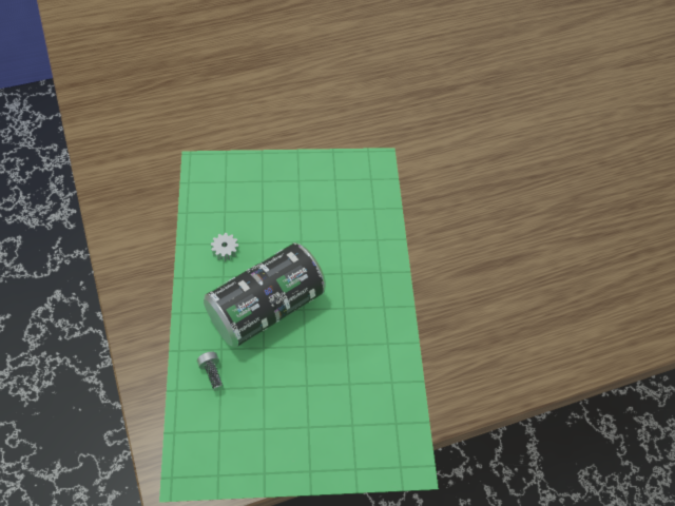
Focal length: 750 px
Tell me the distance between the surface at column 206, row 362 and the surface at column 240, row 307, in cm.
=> 7
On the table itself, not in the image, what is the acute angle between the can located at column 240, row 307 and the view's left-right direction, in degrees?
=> 36
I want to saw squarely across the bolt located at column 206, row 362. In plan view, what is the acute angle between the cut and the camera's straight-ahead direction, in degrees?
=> 67
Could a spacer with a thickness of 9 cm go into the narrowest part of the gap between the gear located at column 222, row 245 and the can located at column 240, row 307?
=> Nope
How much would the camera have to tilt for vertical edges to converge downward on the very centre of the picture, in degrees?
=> 32
